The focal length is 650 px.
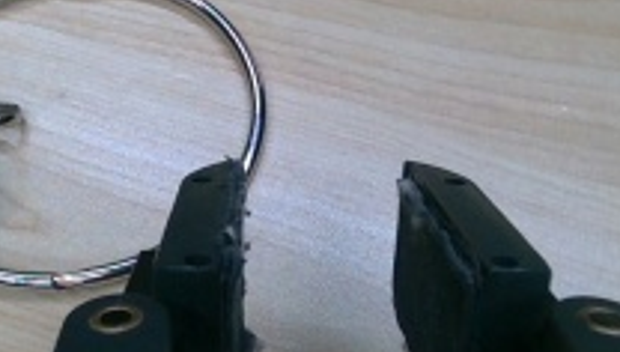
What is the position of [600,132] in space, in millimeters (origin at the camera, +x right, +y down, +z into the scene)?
(69, -10, 159)

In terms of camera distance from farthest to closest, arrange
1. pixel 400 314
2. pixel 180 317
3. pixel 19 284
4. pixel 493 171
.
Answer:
pixel 493 171 → pixel 19 284 → pixel 400 314 → pixel 180 317

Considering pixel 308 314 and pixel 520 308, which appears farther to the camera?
pixel 308 314

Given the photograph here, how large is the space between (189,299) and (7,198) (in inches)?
3.42

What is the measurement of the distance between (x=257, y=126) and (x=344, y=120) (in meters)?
0.02

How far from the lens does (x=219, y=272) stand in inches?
2.88

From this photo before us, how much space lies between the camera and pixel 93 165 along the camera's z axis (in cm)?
14.6

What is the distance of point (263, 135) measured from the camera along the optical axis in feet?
0.50

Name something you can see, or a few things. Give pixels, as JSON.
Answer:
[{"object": "key ring", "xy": [129, 120]}]

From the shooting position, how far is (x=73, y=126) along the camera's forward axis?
15.0 centimetres

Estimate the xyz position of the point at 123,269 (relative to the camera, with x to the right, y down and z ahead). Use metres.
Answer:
(-0.039, 0.020, 0.134)

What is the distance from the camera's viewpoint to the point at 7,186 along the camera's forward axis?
0.14 m

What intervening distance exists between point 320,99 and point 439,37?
0.04 metres

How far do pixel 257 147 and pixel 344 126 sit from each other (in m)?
0.02

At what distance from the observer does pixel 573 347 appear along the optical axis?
0.222 ft

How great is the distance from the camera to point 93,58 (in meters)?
0.16

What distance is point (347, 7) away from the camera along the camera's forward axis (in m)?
0.17

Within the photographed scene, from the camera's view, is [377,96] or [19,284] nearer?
[19,284]
